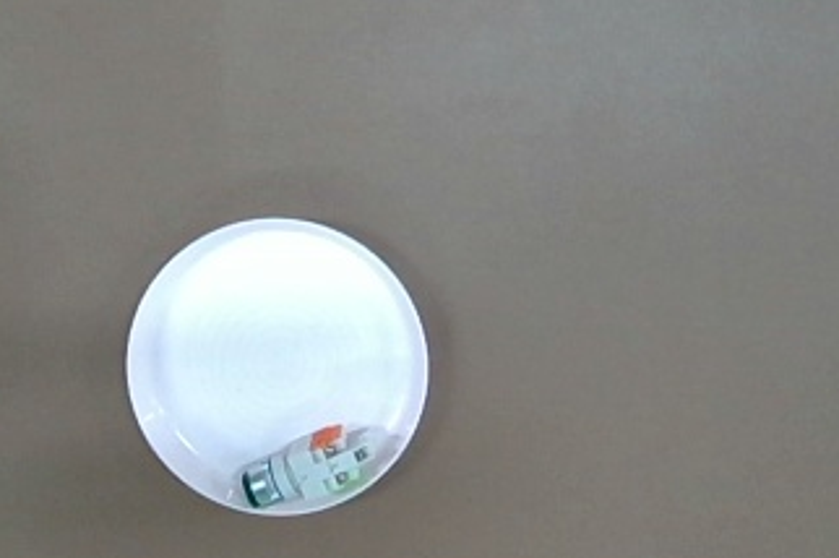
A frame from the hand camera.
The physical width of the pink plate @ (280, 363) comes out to 18.6 cm.
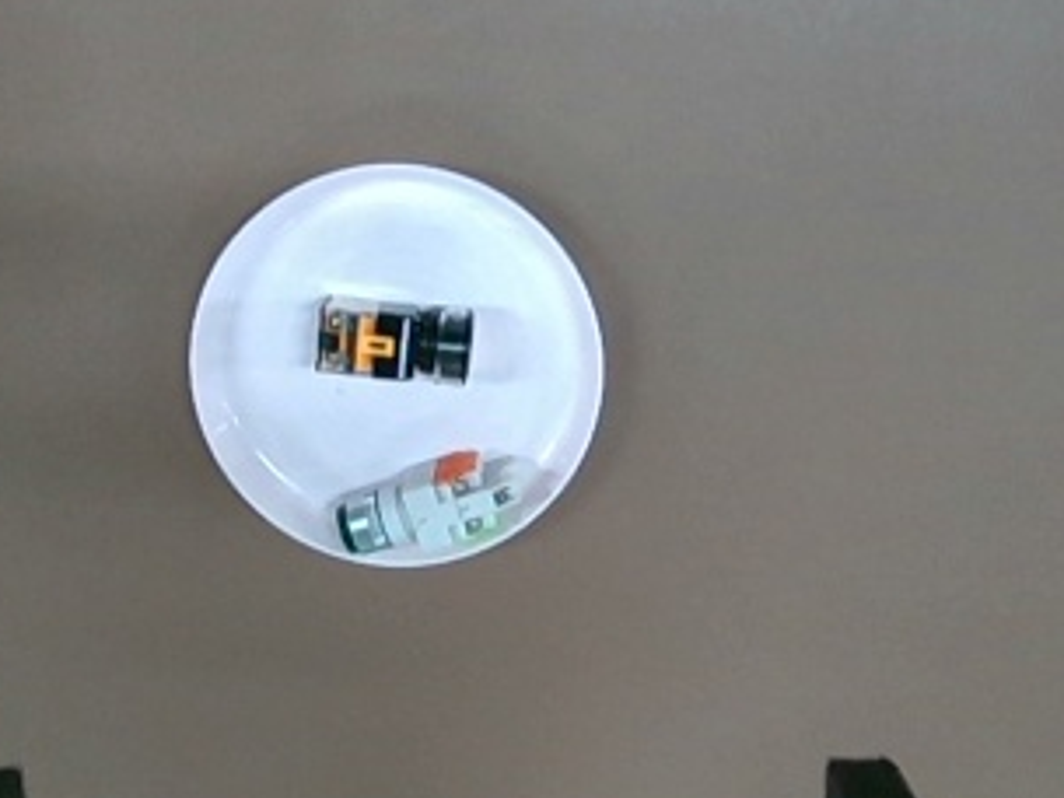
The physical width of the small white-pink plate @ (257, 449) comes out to 18.5 cm.
